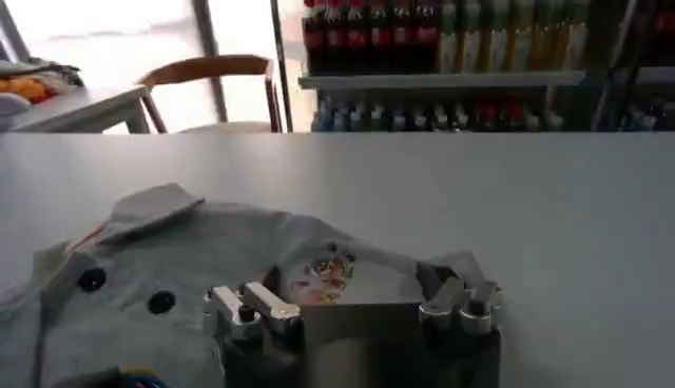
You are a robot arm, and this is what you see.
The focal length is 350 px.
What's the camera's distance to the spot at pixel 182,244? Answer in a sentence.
The estimated depth of the spot at pixel 182,244 from the camera is 28.5 cm.
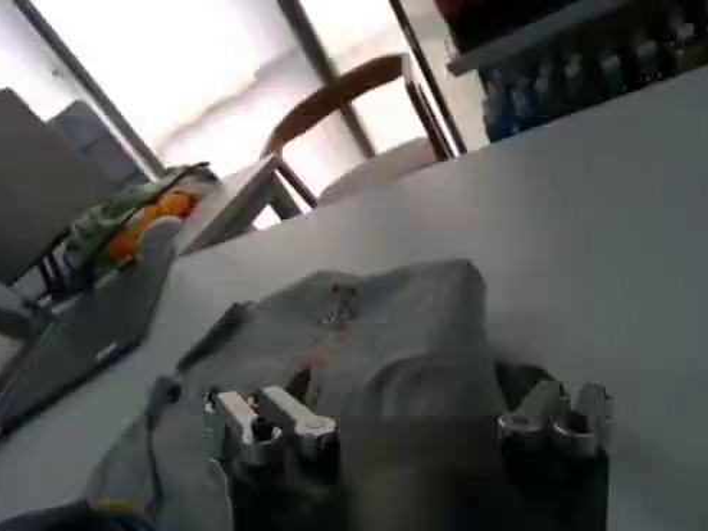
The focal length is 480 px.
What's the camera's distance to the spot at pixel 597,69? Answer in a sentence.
The estimated depth of the spot at pixel 597,69 from the camera is 107.0 cm.
